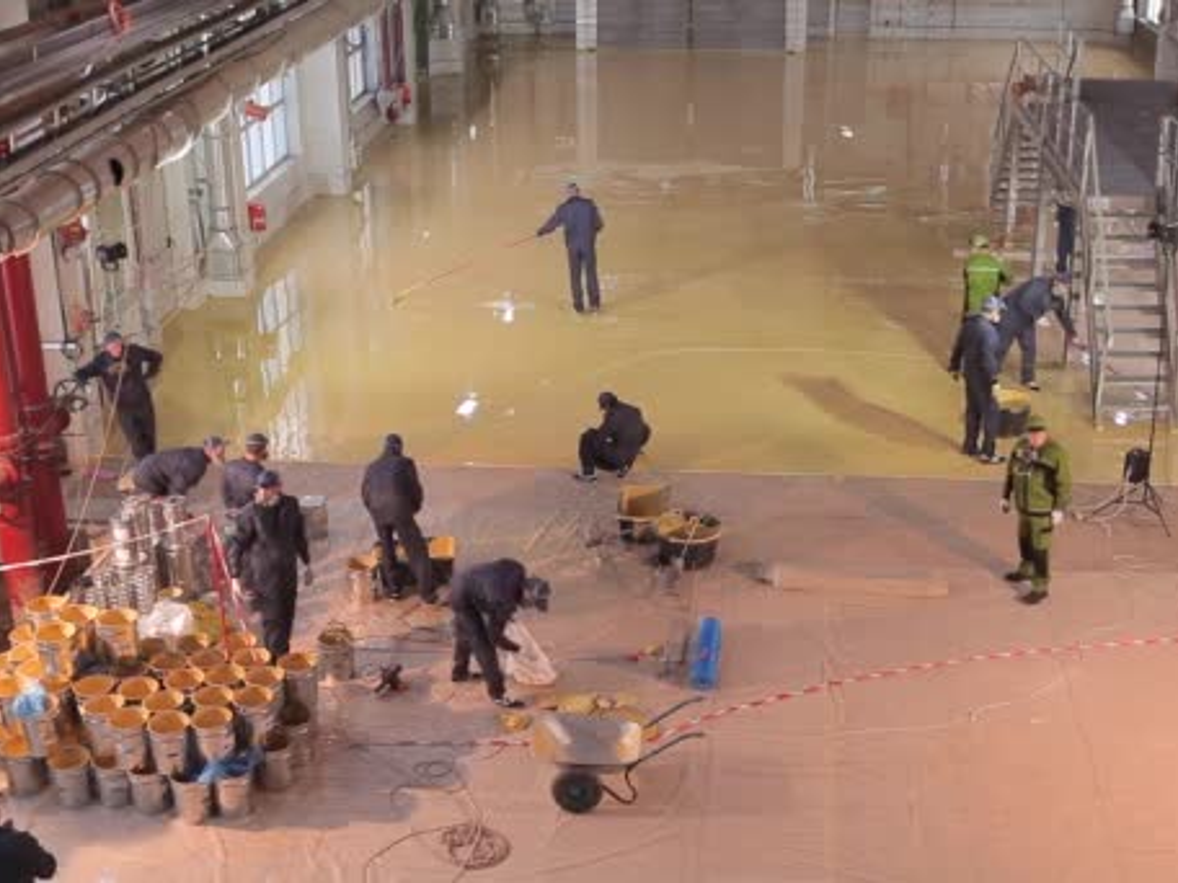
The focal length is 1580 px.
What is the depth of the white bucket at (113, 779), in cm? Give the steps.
Edge pixels: (107, 757), (117, 808)
True size ≈ 34.7 cm
Size in the image = √((117 − 107)² + (808 − 757)²) = 52 px
Distance from the camera = focal length × true size / size in the image = 1580 × 34.7 / 52 = 1054.3 cm
